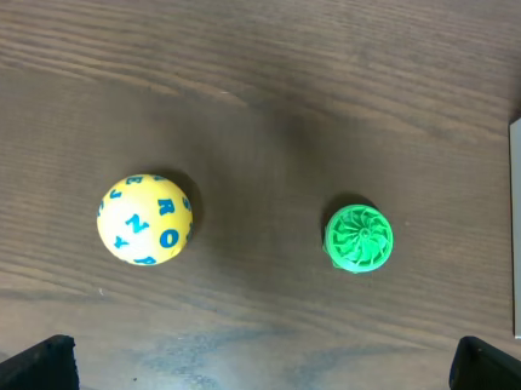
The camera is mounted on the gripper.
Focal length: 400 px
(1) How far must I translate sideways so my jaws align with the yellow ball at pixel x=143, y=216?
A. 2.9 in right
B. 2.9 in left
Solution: B
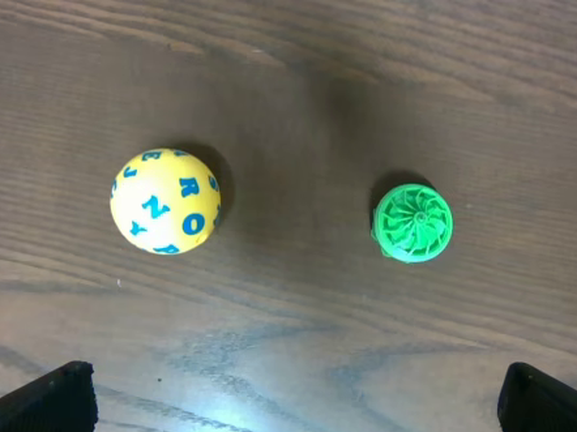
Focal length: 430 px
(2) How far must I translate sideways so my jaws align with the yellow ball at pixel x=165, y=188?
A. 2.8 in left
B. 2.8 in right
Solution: A
